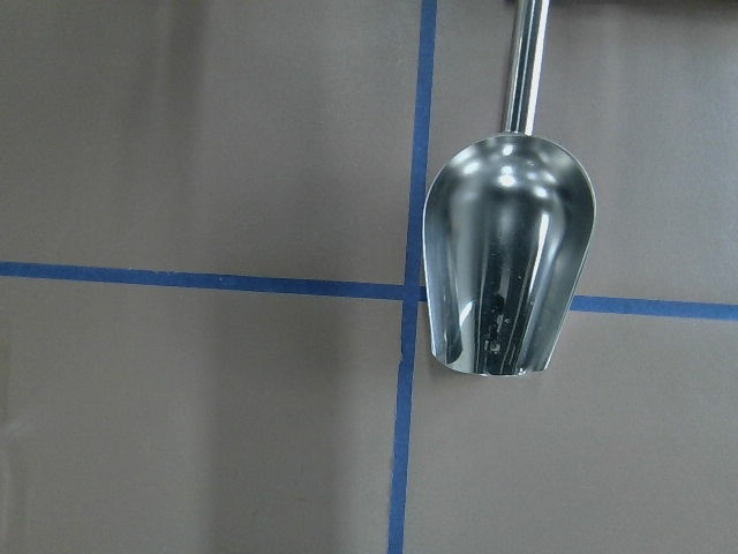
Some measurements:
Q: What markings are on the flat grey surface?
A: Blue lines cross each other on the grey surface.
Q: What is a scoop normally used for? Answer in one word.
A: Scooping
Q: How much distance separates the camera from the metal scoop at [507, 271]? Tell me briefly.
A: Estimated at 31.8 cm.
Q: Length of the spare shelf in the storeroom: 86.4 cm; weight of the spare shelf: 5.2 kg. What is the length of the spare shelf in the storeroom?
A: The spare shelf is 86.4 cm long.
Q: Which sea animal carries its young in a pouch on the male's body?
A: The seahorse
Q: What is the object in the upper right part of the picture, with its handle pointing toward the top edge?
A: It is a shiny metal scoop.
